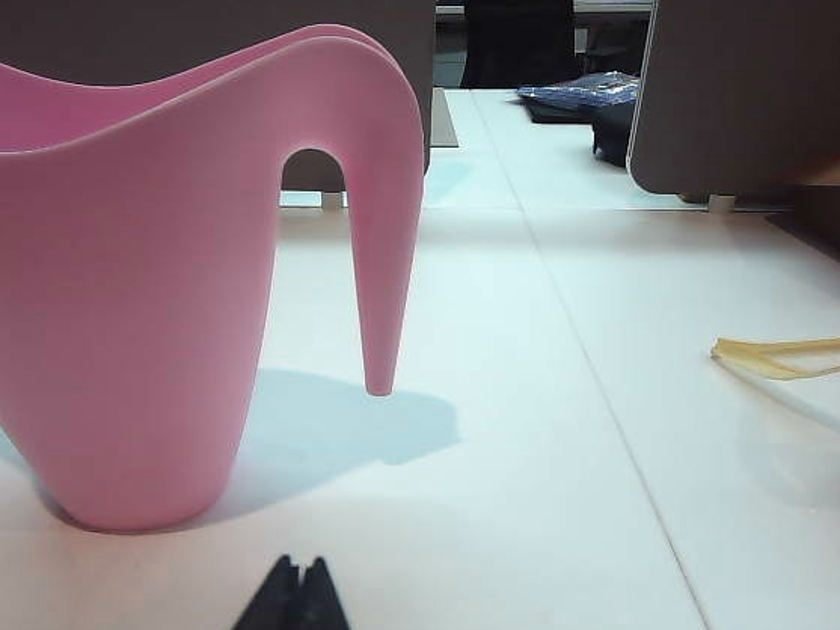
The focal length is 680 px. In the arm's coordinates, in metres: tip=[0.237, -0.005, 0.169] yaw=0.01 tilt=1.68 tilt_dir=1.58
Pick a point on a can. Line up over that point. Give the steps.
Can: at (119, 293)
Going straight down, the gripper lands: below the image
Offset right in the image ≈ -0.078 m
Offset up in the image ≈ 0.141 m
Image right, in the arm's axes = (cos(yaw), sin(yaw)) = (cos(0.01), sin(0.01)) = (1.000, 0.010)
Image up, in the arm's axes = (-sin(yaw), cos(yaw)) = (-0.010, 1.000)
Move = offset right × image right + offset up × image up = -0.078 × (1.000, 0.010) + 0.141 × (-0.010, 1.000) = (-0.079, 0.140) m
New position = tip + move = (0.237, -0.005) + (-0.079, 0.140) = (0.158, 0.135) m
Length of the move = √((-0.079)² + 0.140²) = 0.161 m
Already lined up (within 0.02 m)? 0.161 ≥ 0.02, so no
